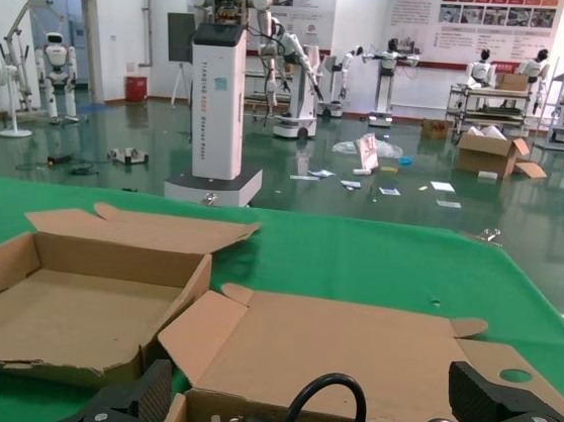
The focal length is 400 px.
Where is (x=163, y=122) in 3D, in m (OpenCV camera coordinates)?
(-1.843, -1.374, 6.112)

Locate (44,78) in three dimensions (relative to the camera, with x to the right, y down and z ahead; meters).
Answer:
(-3.358, -1.885, 5.516)

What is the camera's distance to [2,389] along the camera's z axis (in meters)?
0.342

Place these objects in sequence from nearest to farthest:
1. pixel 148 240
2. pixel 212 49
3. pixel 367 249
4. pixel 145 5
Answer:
pixel 148 240
pixel 367 249
pixel 212 49
pixel 145 5

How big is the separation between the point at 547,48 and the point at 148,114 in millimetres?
6356

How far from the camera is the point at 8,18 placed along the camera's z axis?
5.092 meters

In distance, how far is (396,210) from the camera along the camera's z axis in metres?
3.190

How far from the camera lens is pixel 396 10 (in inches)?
239.29

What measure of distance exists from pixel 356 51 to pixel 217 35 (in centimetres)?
429.2

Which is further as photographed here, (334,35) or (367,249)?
(334,35)

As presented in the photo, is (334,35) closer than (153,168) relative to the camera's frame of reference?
No

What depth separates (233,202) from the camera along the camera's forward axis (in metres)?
2.520

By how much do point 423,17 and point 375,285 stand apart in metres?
6.632

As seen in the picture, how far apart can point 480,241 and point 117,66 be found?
7093 millimetres

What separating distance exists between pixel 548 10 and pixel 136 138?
6.163 metres

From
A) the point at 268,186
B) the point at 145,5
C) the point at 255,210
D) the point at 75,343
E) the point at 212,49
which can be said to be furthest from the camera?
the point at 145,5

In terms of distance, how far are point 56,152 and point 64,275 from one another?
14.477 feet

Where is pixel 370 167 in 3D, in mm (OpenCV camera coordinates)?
(963, -481, 4322)

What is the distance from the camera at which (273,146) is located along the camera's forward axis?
5038 millimetres

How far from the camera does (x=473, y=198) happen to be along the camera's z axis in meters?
3.612

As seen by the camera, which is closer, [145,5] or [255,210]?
[255,210]

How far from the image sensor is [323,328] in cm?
42.8

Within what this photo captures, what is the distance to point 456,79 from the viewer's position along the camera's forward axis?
20.389ft
